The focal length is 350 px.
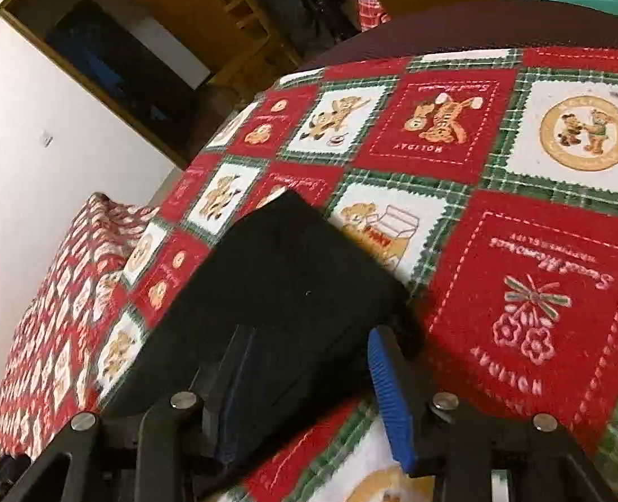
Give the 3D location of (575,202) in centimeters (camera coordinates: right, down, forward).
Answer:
(11.1, -2.0, 11.2)

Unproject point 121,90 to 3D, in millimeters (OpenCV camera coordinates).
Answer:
(-1995, -1700, 2988)

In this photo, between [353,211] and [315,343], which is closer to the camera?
[315,343]

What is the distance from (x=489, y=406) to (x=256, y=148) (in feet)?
0.963

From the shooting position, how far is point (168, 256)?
325mm

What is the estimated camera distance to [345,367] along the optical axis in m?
0.141

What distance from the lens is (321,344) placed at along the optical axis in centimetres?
14.5

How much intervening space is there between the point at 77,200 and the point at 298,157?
7.466 ft

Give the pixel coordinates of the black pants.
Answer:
(296, 263)

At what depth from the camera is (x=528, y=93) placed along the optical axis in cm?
15.1

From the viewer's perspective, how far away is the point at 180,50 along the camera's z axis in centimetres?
333.0

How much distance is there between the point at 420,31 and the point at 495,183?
0.629ft

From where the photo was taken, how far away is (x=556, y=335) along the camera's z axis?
0.096 meters

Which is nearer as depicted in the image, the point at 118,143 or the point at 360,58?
the point at 360,58

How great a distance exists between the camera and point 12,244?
165.6cm

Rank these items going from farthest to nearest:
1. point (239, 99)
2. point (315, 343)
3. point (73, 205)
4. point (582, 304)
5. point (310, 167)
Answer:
point (73, 205)
point (239, 99)
point (310, 167)
point (315, 343)
point (582, 304)

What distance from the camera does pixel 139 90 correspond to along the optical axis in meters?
3.120

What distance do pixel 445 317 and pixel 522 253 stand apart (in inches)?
1.62
